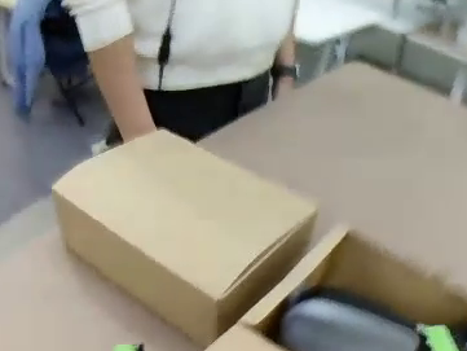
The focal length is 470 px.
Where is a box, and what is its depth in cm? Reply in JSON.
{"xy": [183, 227], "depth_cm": 45.4}
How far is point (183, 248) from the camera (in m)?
0.435
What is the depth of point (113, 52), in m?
0.643
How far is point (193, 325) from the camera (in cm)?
44.6
